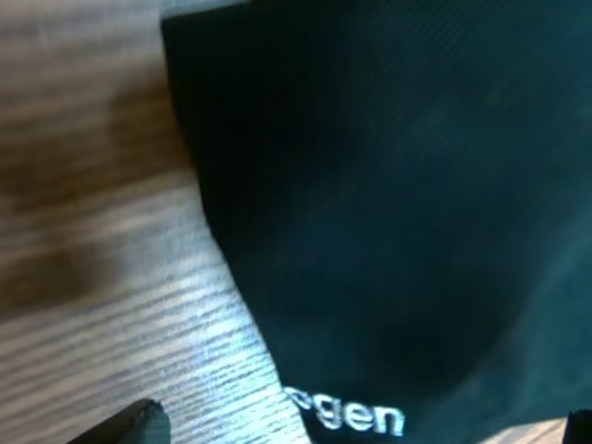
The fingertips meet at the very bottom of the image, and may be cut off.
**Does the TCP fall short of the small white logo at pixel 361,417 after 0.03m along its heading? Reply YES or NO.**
NO

